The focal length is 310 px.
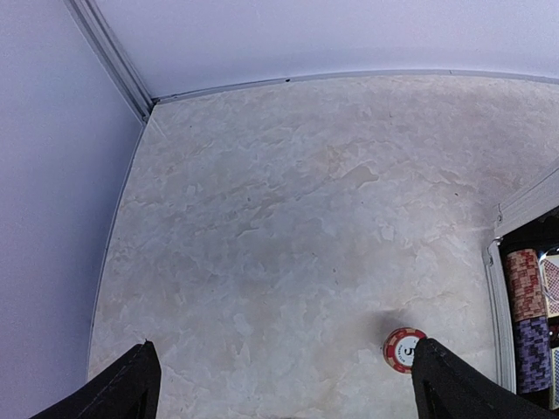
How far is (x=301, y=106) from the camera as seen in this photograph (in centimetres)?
43.0

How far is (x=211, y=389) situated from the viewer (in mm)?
267

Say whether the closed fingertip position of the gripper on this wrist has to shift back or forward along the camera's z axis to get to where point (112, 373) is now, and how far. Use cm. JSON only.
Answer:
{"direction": "back", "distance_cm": 2.5}

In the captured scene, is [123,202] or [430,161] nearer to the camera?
[430,161]

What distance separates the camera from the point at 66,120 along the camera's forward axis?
349 millimetres

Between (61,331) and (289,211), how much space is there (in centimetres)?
32.5

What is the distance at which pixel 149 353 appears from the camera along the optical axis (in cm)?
9.1

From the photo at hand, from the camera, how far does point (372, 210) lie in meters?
0.333

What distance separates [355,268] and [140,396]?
257mm

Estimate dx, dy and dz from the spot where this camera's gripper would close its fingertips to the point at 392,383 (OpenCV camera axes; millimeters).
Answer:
(103, 111, 149)

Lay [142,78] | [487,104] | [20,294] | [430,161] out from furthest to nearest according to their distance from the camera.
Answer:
[142,78] > [487,104] > [430,161] > [20,294]

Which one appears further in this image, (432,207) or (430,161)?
(430,161)

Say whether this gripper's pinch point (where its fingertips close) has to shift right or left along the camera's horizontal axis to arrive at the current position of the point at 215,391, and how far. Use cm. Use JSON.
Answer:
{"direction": "left", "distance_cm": 6.6}

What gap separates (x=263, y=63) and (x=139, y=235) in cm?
33.3

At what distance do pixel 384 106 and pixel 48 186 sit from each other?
0.467 m

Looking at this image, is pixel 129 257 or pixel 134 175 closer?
pixel 129 257

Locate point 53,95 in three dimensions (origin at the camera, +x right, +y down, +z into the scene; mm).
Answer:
(-308, -156, 320)

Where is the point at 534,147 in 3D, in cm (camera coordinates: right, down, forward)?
(36.6, -9.0, 33.1)

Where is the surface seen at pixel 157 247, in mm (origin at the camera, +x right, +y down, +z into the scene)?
(-151, 46, 357)

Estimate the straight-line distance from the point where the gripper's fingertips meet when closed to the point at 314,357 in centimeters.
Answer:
19.9

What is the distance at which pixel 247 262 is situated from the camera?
32.9 centimetres

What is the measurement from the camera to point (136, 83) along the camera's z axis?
0.486 meters

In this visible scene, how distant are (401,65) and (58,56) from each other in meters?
0.538

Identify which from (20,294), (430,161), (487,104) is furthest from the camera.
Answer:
(487,104)

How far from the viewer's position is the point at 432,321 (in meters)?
0.263

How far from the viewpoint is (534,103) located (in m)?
0.367

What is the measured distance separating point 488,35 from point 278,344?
1.817 feet
